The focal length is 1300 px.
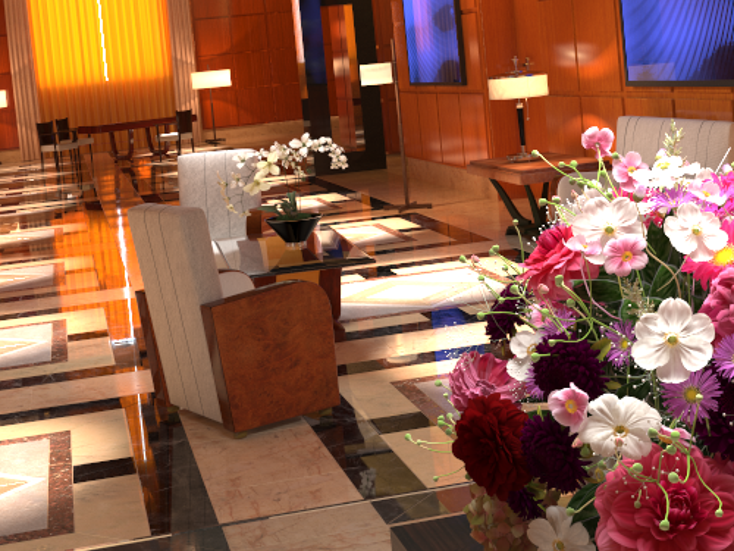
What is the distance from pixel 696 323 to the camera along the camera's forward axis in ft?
4.25

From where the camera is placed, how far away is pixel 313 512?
2.30 metres

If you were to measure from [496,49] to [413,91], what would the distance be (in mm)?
2698

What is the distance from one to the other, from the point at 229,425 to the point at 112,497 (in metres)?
0.68

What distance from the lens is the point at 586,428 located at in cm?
133

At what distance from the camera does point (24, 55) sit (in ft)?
88.4

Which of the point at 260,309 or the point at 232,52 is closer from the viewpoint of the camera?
the point at 260,309

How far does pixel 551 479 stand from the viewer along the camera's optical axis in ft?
4.68

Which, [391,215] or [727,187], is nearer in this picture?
[727,187]

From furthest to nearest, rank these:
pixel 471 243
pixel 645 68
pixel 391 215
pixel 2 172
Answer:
pixel 2 172
pixel 391 215
pixel 471 243
pixel 645 68

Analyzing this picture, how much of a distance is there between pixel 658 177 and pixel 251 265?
17.7 feet

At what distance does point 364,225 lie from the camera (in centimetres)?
1176

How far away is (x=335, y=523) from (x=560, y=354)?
3.11 feet

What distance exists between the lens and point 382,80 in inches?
481

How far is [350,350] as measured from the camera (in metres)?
6.87

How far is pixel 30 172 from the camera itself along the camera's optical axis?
915 inches

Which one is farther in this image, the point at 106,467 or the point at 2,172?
the point at 2,172

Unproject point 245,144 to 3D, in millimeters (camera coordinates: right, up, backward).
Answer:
(-2395, 2577, -25587)

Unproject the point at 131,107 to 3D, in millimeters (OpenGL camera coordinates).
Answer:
(-5057, 3578, -27659)

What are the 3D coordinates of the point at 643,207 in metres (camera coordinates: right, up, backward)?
(0.35, 0.09, -1.66)

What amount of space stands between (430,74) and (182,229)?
9.04m

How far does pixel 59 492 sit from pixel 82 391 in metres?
1.58

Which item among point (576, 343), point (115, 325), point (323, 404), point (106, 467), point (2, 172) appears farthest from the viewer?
point (2, 172)
